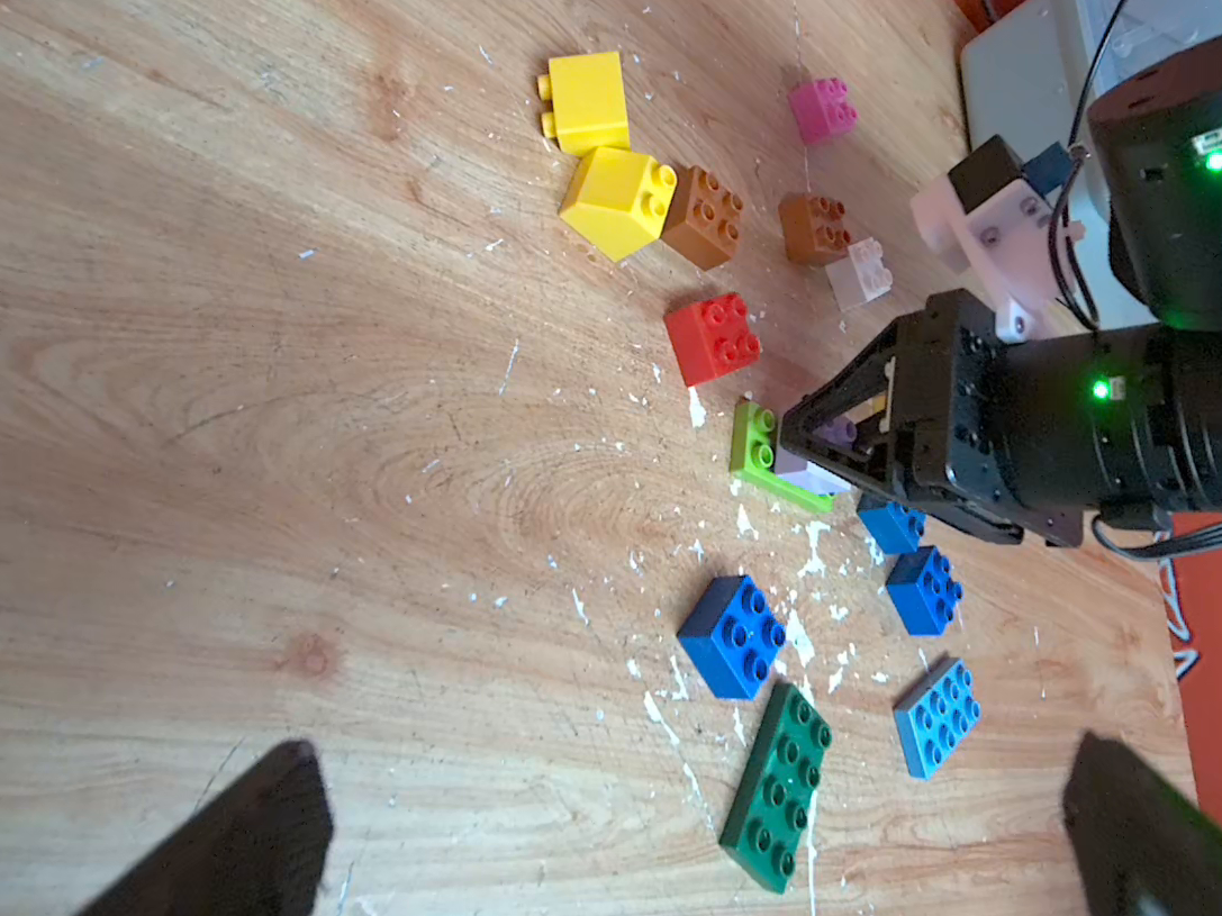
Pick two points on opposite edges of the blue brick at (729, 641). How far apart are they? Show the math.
Physical span ≈ 4.0 cm
Edge pixels: (694, 663), (773, 615)
Span in pixels = √((773 − 694)² + (663 − 615)²) = 92 px
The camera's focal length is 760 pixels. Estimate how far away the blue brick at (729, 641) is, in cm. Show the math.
Distance from the camera = focal length × physical span / span in pixels = 760 × 4.0 / 92 = 33.0 cm
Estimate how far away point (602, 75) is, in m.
0.311
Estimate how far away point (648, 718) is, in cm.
27.8
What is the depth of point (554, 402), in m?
0.283
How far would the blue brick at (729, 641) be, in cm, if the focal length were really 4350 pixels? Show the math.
Distance from the camera = focal length × physical span / span in pixels = 4350 × 4.0 / 92 = 189.1 cm
